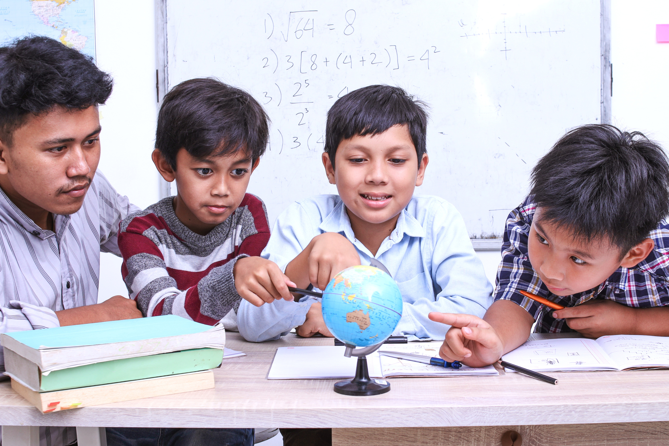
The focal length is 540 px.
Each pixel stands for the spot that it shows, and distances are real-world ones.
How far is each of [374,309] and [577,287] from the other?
53cm

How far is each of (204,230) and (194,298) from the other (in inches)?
16.5

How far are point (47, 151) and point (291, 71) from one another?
1.74 metres

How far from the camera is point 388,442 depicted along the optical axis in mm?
882

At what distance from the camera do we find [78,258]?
1511 mm

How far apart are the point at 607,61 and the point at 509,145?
0.64 metres

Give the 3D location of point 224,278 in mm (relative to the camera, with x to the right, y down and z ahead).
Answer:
(-246, 123, 1194)

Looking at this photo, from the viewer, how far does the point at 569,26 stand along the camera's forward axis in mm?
2765

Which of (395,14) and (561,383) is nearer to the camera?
(561,383)

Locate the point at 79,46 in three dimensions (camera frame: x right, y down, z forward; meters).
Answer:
(-1.35, -0.94, 2.81)

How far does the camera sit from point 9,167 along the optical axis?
123cm

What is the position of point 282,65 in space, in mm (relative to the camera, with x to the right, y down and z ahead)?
(-273, -823, 2787)

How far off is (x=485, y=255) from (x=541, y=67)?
1.02 meters

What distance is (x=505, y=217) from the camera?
9.28ft

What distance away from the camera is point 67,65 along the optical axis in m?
1.27

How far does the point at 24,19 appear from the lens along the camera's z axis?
2.81 meters

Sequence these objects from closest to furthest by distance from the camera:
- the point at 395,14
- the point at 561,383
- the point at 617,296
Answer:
the point at 561,383
the point at 617,296
the point at 395,14

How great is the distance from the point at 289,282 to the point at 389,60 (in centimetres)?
201

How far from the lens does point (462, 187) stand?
2.84m

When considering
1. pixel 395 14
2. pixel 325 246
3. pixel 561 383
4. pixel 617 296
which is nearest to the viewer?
pixel 561 383

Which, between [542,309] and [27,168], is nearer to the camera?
[27,168]

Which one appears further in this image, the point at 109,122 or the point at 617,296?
the point at 109,122

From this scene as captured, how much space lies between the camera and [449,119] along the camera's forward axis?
2814 mm
